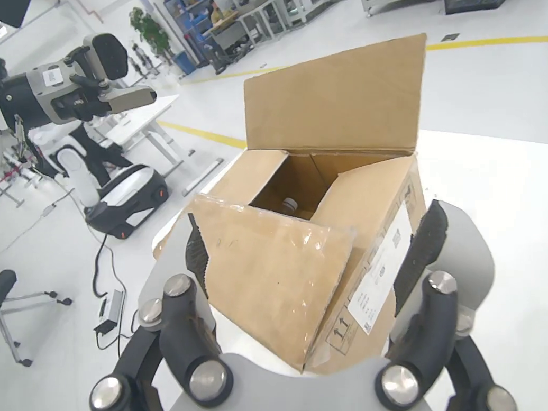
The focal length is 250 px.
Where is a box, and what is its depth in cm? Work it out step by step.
Position in the image: (332, 126)
Edges: (190, 203), (424, 203)
Size in pixels = 424 - 190 = 234 px
True size: about 33.9 cm
Depth = focal length * true size / size in pixels = 250 * 33.9 / 234 = 36.2 cm
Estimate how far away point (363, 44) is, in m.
2.647
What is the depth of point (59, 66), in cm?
26.6
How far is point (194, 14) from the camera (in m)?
4.771
